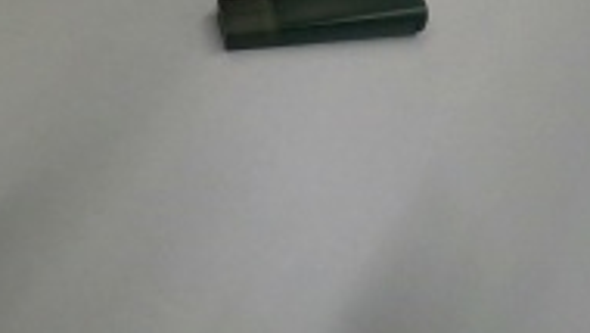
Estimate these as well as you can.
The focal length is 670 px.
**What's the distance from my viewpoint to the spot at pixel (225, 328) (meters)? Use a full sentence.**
Relative to the camera, the spot at pixel (225, 328) sits at a depth of 0.148 m.

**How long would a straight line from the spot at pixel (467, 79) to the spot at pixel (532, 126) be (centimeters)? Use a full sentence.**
Measured point to point, the spot at pixel (467, 79) and the spot at pixel (532, 126) are 2.2 cm apart.

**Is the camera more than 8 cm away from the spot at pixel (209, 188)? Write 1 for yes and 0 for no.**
1

